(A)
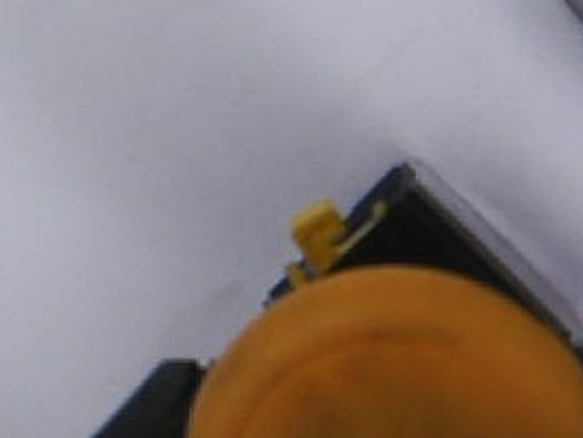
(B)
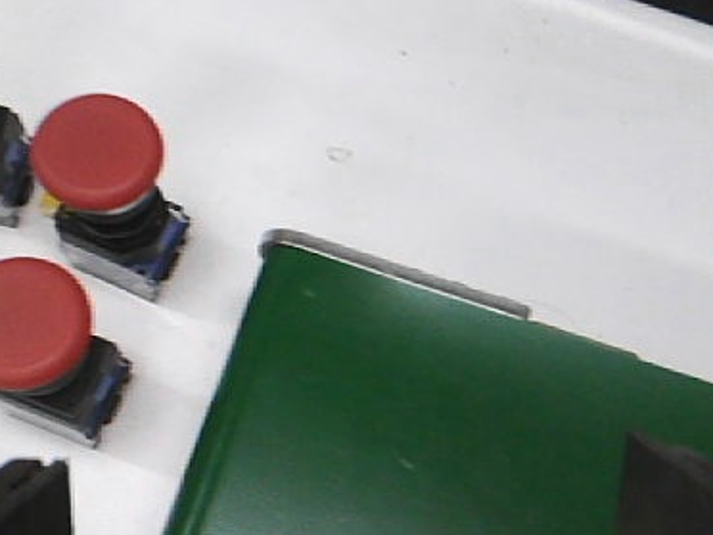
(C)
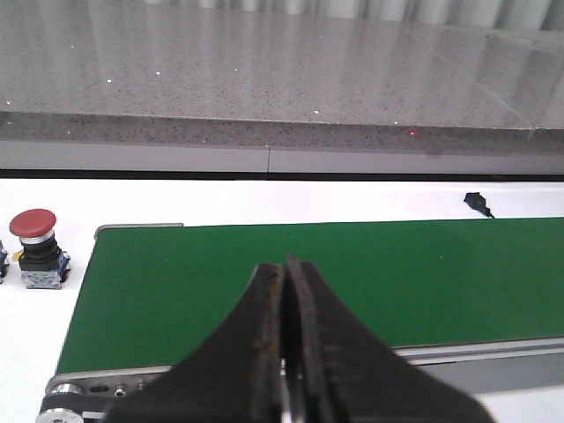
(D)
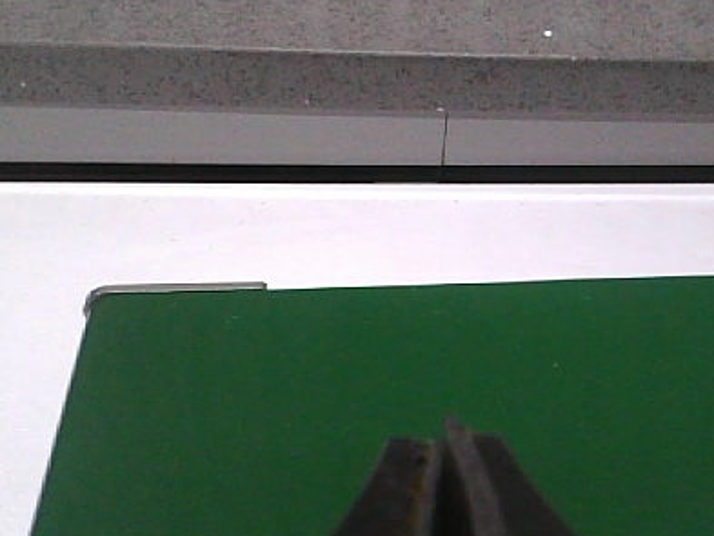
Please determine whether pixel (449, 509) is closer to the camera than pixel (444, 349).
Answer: Yes
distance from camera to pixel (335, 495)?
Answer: ~0.333 metres
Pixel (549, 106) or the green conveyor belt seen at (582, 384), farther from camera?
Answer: Pixel (549, 106)
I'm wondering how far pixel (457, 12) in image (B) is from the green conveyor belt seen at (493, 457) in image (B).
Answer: ~0.215 metres
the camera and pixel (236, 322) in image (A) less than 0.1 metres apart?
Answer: No
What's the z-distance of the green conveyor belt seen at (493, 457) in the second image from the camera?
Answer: ~0.255 metres
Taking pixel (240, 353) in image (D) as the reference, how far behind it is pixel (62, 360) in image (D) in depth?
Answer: ~0.093 metres
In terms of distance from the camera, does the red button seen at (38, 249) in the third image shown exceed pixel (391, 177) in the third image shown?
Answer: No
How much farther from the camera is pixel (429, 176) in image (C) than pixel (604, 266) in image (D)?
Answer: 0.128 metres
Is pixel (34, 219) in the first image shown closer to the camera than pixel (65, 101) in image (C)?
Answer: Yes
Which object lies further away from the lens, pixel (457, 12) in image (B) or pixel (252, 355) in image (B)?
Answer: Pixel (457, 12) in image (B)
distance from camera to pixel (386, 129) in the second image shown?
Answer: ~0.374 metres
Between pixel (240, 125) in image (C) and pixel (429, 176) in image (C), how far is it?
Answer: ~0.306 metres
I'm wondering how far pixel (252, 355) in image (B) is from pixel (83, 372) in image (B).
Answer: ~0.057 metres
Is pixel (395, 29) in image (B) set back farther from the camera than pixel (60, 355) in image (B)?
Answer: Yes
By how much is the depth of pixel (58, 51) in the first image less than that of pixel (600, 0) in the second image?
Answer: 0.242 metres
